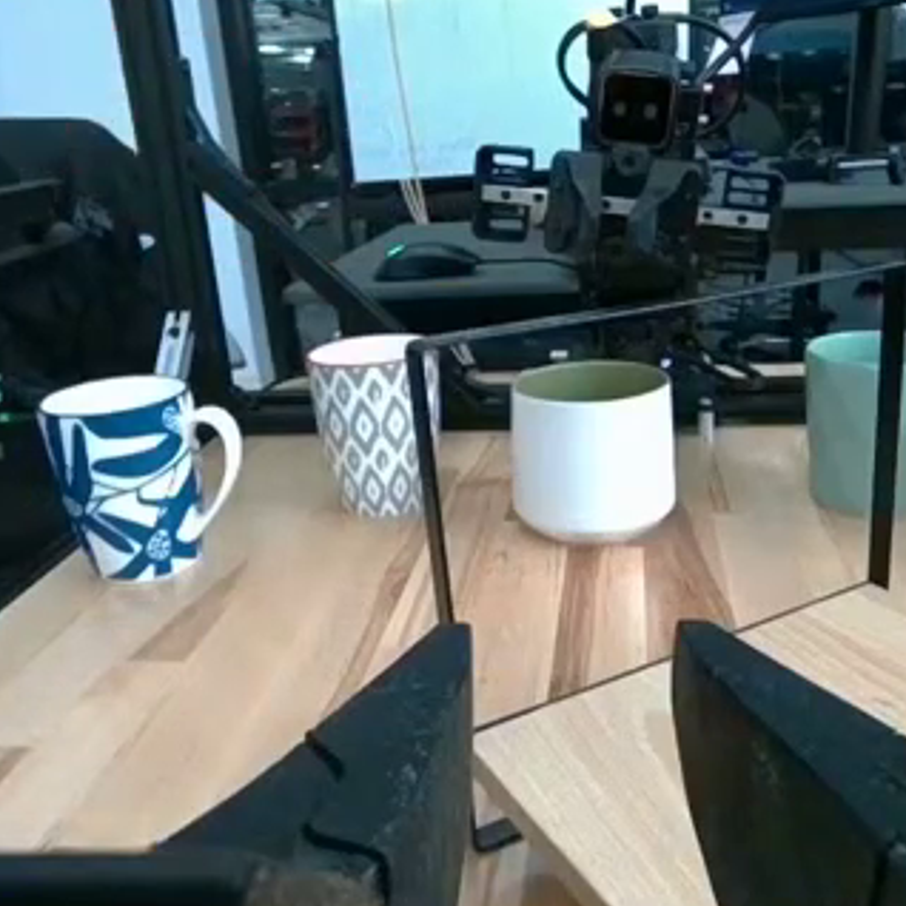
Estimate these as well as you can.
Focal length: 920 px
[request] The white mug at (594, 408) width? Round it.
[reply] 9 centimeters.
[request] How far is the blue mug at (118, 423) from me, looking through this camera? Round it.
[reply] 49 centimeters.
[request] Could you estimate how far the white mug at (594, 408) is from the camera? Round it.
[reply] 51 centimeters.
